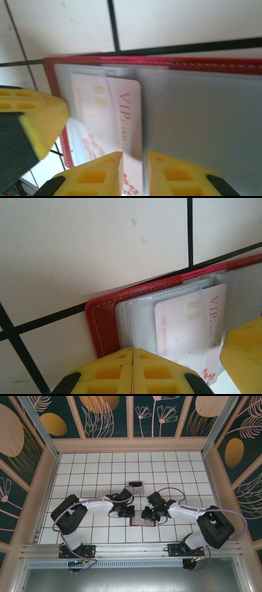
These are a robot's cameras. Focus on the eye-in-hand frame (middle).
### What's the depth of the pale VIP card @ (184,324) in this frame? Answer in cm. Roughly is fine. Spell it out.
Ten centimetres

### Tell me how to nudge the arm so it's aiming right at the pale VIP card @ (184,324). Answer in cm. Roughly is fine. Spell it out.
Right: three centimetres / up: one centimetre

